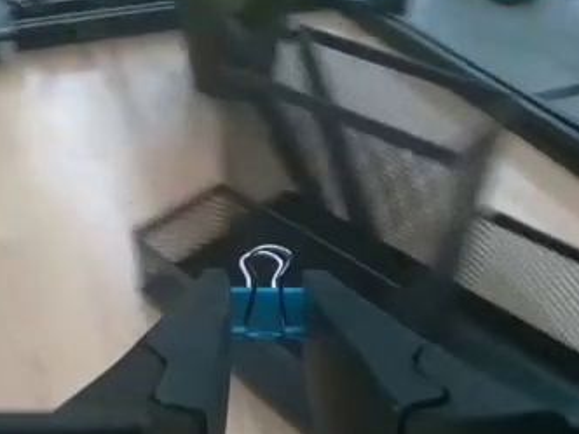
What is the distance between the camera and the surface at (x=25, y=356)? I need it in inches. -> 8.9
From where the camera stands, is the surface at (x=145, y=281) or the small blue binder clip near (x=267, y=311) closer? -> small blue binder clip near (x=267, y=311)
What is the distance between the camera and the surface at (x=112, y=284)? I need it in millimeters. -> 261
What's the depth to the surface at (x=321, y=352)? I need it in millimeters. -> 90
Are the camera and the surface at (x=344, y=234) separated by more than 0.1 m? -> Yes.
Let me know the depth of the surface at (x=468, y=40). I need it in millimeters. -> 2765
